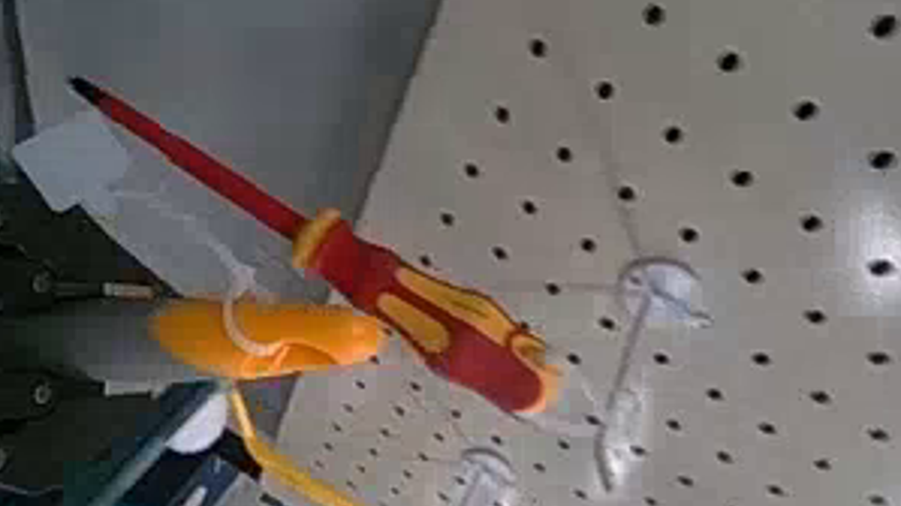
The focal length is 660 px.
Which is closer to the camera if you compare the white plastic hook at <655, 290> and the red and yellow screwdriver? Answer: red and yellow screwdriver
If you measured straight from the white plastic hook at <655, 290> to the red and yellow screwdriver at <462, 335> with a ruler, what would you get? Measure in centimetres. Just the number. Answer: 10.6
